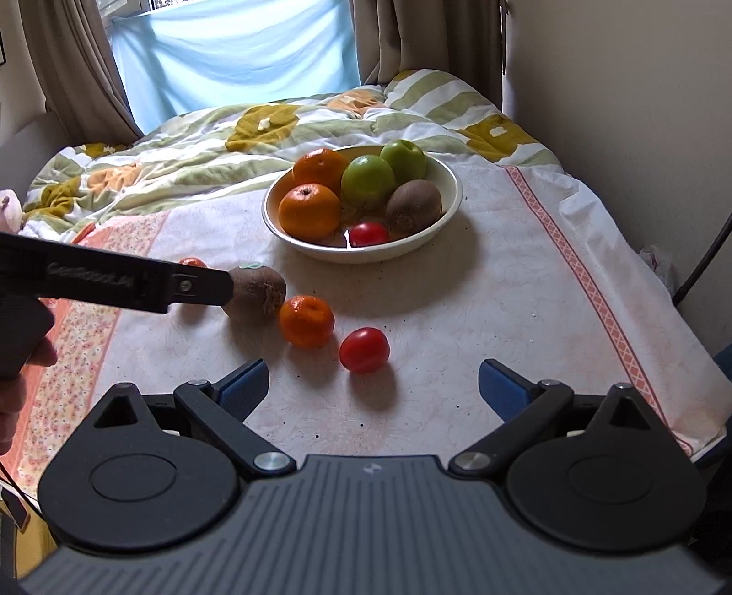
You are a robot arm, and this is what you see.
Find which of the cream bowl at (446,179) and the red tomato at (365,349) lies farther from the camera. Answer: The cream bowl is the farther one.
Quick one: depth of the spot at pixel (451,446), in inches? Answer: The spot at pixel (451,446) sits about 7.5 in away.
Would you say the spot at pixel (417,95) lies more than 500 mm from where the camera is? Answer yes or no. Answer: Yes.
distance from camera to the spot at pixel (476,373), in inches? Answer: Maybe 8.8 in.
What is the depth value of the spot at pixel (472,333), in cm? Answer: Its depth is about 24.7 cm.
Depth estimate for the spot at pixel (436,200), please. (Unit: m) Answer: I'd estimate 0.306 m.
